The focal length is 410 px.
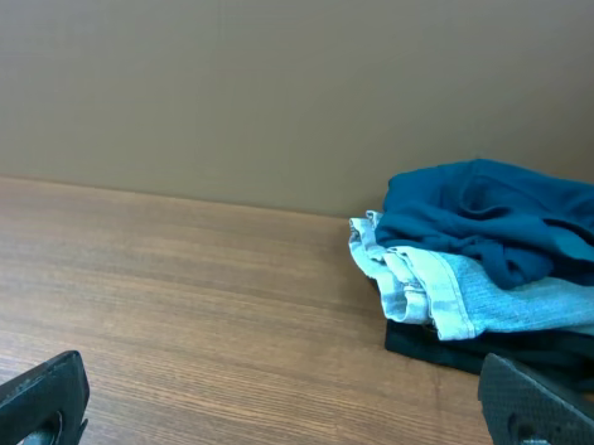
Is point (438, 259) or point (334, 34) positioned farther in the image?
point (334, 34)

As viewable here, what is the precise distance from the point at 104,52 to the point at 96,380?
46.2 centimetres

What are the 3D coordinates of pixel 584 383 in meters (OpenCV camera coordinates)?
(0.233, 0.131, 0.330)

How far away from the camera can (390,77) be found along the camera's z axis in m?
0.53

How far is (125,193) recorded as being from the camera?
672 millimetres

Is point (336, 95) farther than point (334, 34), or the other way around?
point (336, 95)

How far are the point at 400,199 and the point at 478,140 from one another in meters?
0.17

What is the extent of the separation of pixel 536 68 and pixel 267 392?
481 mm

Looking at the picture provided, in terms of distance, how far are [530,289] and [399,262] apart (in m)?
0.12

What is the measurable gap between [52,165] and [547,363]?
74.4 centimetres

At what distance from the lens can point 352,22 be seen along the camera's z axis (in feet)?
1.66

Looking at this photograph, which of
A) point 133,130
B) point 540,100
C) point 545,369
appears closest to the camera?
point 545,369

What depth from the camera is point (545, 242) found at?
1.168 feet

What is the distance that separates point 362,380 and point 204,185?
1.367ft

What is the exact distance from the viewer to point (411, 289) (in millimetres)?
362

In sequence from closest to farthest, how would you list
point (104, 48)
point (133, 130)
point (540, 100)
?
point (540, 100)
point (104, 48)
point (133, 130)

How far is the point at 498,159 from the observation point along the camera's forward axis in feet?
1.82

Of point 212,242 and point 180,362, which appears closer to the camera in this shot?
point 180,362

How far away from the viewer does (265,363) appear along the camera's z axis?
35.0 centimetres

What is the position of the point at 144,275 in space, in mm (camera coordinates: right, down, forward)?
(-173, 60, 461)

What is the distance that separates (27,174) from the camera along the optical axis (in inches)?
27.63

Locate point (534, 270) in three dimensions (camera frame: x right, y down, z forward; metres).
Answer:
(0.207, 0.042, 0.357)

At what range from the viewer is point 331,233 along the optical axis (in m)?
0.58
